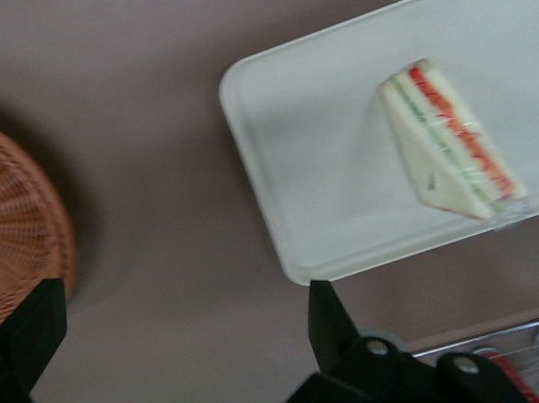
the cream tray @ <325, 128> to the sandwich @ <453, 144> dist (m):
0.113
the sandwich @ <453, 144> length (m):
0.147
